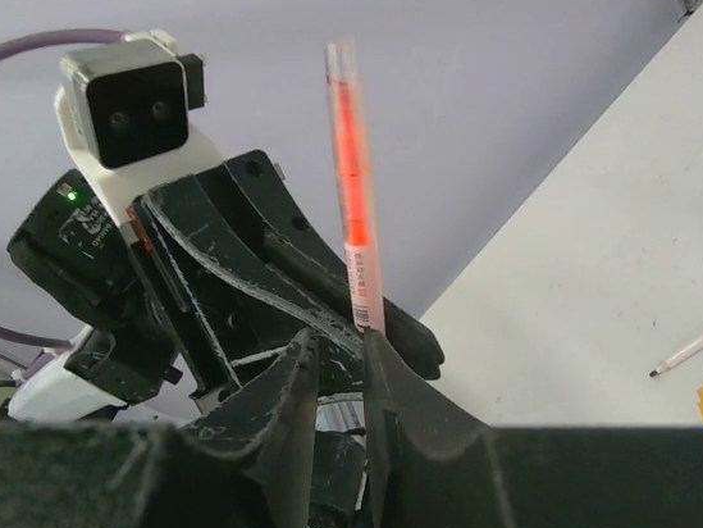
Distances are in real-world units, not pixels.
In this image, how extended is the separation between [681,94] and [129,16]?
0.65 meters

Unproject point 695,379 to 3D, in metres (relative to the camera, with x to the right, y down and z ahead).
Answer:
(0.265, 0.089, 0.379)

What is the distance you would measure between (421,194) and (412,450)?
0.70 meters

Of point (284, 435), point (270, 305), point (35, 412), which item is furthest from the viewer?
point (35, 412)

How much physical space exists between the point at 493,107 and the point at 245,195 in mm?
607

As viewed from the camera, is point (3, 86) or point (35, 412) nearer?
point (35, 412)

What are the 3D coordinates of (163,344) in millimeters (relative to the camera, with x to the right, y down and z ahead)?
(-118, 50, 308)

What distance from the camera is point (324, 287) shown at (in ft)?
0.61

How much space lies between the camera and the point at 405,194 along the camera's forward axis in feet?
2.41

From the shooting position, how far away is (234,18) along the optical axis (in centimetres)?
61.0

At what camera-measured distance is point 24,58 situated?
0.57 meters

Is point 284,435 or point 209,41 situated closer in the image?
point 284,435

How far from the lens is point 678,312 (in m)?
0.42

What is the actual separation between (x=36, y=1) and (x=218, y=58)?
0.20m

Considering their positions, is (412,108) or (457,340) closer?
(457,340)

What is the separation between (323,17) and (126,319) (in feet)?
1.63

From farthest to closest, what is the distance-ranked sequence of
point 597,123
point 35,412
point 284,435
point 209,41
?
1. point 597,123
2. point 209,41
3. point 35,412
4. point 284,435

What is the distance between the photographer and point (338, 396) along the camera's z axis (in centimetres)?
17.3

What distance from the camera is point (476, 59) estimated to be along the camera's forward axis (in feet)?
2.28

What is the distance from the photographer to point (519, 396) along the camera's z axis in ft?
1.64

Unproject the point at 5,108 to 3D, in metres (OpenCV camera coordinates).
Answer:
(-0.406, -0.183, 0.581)

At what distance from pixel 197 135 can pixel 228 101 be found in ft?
1.45

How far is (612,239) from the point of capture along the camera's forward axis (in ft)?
1.74
